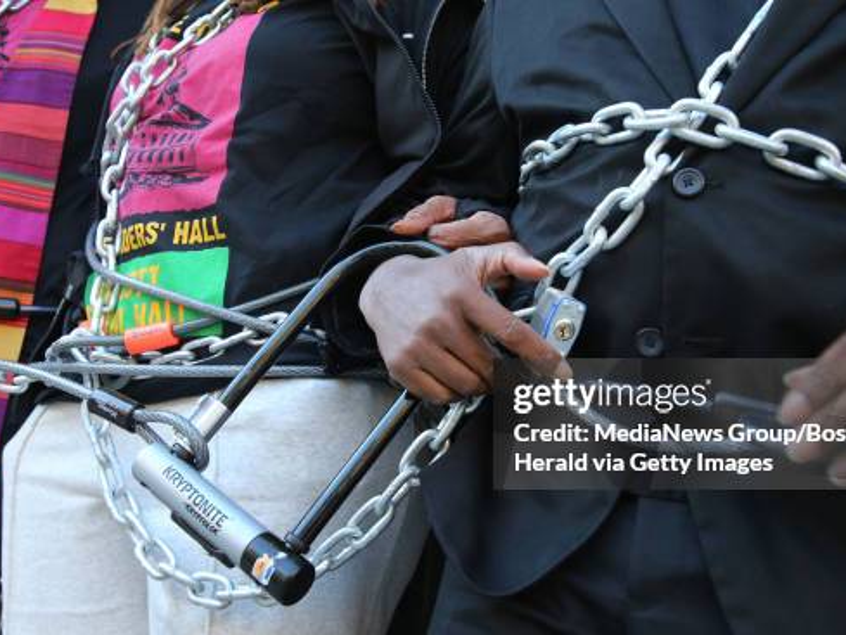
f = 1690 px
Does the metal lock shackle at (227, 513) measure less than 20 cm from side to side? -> yes
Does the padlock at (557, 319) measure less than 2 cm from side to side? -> no
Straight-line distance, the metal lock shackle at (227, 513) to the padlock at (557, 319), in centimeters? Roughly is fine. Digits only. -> 26
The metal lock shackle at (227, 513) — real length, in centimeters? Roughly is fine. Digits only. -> 24
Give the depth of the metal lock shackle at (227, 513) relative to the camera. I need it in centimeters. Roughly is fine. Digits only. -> 113
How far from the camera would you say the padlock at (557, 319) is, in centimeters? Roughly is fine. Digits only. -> 109
